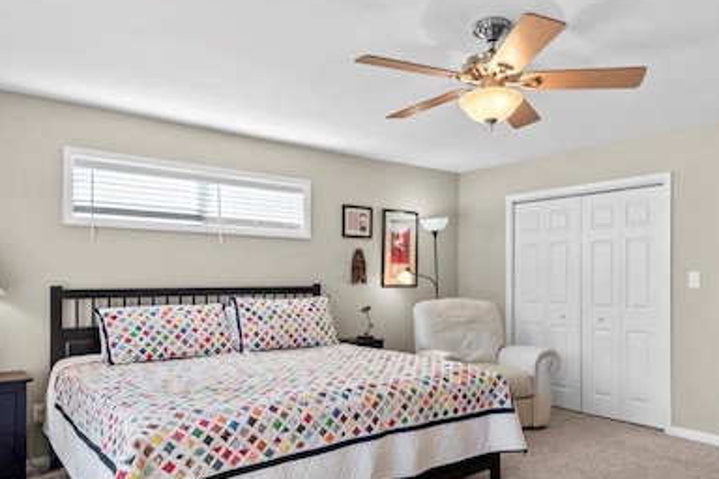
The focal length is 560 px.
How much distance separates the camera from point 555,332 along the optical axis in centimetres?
514

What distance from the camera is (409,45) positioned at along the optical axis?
2.87 meters

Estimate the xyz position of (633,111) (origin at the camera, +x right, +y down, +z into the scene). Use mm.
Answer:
(1898, -869, 3853)

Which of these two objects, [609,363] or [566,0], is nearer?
[566,0]

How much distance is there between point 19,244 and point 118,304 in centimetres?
70

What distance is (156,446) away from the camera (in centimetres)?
200

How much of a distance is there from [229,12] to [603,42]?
69.2 inches

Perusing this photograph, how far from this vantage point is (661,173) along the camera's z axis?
14.3 ft

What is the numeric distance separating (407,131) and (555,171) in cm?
163

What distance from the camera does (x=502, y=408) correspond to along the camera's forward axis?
314cm

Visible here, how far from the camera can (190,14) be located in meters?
2.62

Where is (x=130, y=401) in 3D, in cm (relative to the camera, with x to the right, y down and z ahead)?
(-100, 72, 242)

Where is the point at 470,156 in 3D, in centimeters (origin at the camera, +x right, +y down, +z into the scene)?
(107, -77, 532)

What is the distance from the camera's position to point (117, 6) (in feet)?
8.45

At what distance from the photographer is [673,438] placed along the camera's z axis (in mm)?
4016

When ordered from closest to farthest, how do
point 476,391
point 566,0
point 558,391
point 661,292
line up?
point 566,0, point 476,391, point 661,292, point 558,391

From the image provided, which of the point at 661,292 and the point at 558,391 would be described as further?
the point at 558,391

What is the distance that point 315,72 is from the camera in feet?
10.7

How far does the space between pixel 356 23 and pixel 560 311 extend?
3517 millimetres

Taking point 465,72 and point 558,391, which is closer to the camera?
point 465,72

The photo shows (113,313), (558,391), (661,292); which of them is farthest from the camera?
(558,391)

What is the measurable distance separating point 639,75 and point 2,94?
3633 mm

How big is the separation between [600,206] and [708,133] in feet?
3.29
